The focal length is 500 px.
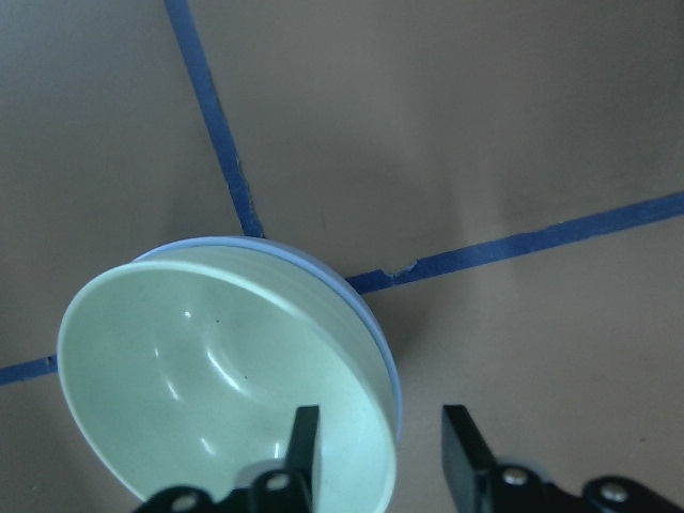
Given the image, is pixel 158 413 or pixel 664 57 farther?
pixel 158 413

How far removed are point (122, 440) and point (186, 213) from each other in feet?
0.34

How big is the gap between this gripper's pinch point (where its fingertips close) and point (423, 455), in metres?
0.11

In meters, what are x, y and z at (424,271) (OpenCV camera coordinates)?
(0.037, 0.006, 0.227)

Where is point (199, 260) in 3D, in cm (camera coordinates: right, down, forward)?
(-4.6, 0.1, 16.0)

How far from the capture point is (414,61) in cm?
20.5

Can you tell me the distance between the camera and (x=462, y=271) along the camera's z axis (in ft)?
0.74

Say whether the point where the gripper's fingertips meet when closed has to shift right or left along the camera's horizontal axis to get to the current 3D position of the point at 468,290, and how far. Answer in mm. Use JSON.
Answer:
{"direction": "right", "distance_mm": 45}

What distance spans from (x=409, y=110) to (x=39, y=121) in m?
0.18

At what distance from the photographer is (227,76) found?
220 millimetres

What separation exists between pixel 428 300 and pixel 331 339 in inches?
3.42

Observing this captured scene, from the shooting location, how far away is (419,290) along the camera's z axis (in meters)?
0.23

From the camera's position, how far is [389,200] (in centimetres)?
22.2

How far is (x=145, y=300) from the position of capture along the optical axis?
20.2cm

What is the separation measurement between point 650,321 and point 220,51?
223 mm

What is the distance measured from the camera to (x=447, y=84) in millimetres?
205

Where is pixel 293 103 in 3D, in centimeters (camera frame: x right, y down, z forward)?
(-2.2, -6.8, 21.8)

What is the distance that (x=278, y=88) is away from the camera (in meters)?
0.22

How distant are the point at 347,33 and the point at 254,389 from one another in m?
0.17

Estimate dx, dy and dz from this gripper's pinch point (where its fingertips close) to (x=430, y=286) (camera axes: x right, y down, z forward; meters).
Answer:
(0.028, -0.044, 0.069)

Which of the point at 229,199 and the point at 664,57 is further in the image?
the point at 229,199

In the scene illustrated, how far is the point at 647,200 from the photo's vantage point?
20.5 centimetres

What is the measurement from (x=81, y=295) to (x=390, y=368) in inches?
4.62

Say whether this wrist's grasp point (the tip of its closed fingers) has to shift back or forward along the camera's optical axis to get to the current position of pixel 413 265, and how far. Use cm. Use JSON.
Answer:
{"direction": "forward", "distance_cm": 6.7}

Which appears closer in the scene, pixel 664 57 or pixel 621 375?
pixel 664 57
